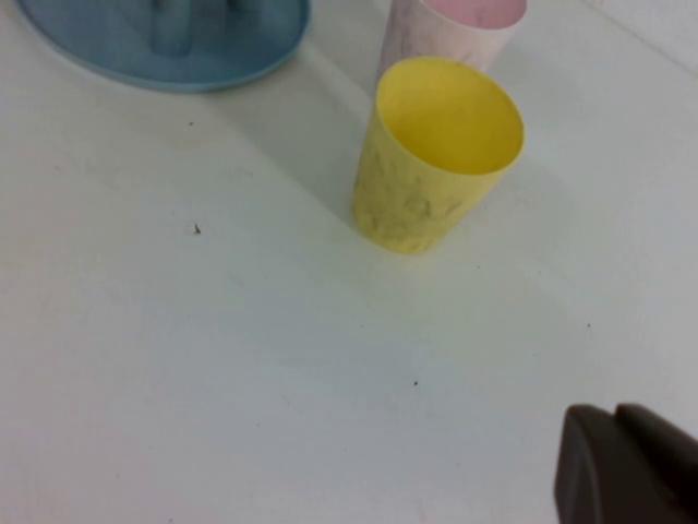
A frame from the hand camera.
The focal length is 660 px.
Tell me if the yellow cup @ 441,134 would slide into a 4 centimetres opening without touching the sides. No.
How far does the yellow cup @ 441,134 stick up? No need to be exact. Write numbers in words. Eight centimetres.
